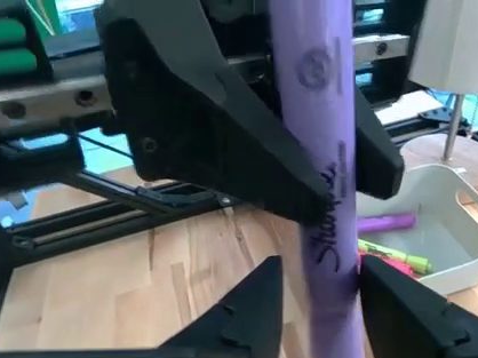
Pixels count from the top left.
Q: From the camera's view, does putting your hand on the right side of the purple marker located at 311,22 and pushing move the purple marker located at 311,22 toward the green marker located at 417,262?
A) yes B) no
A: B)
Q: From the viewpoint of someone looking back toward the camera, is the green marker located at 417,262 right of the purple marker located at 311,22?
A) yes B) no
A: B)
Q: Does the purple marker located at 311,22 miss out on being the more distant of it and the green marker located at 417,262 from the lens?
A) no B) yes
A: B)
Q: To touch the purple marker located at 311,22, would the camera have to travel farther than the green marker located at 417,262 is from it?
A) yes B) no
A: B)
